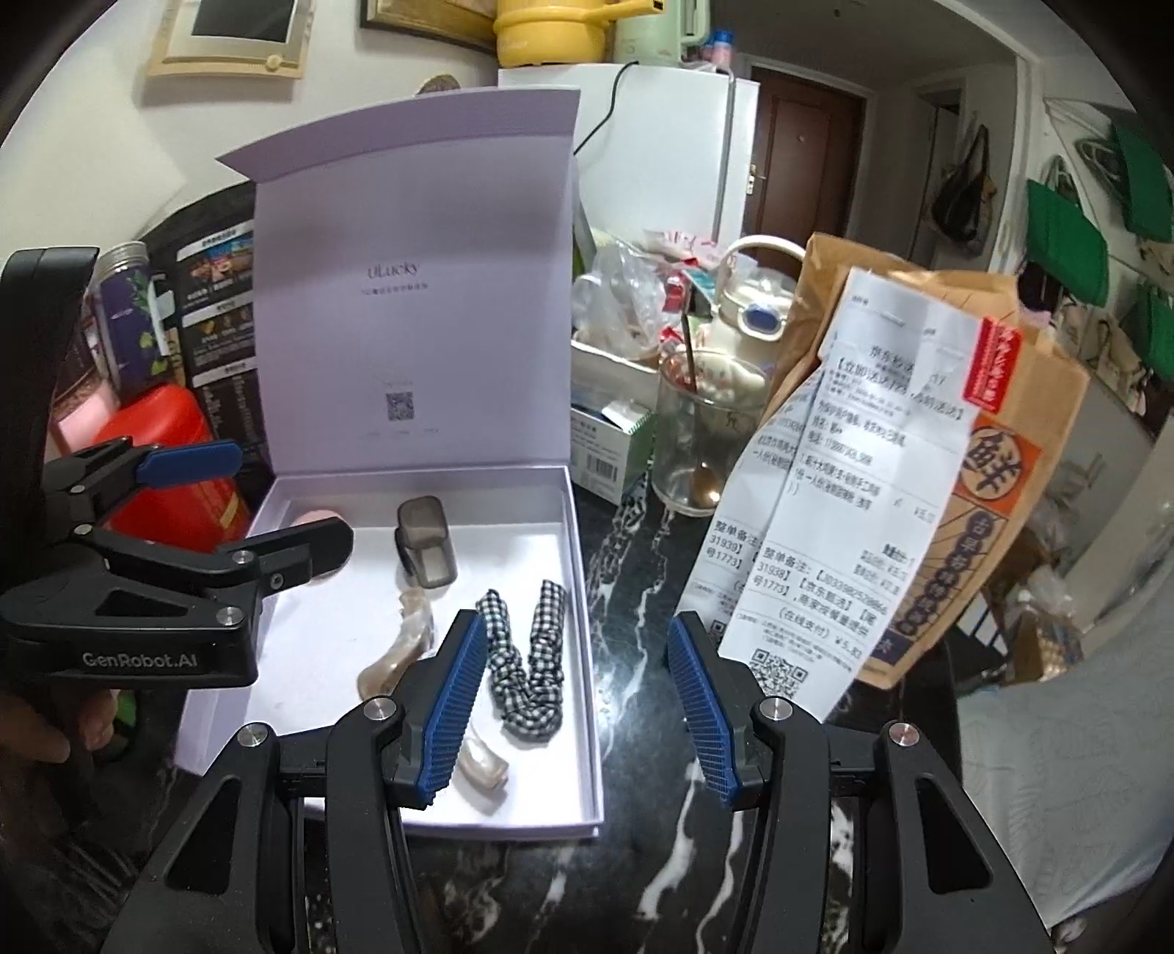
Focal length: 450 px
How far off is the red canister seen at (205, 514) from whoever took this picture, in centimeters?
Around 22.2 centimeters.
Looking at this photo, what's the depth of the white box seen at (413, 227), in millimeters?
The camera is 228 millimeters from the white box seen at (413, 227).
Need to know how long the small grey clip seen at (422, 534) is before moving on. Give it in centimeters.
Roughly 6.0 centimeters.
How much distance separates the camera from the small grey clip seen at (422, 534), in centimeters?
Looks like 26.7 centimeters.
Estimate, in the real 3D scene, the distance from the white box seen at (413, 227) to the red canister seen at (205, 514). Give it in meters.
Straight line: 0.228 meters.
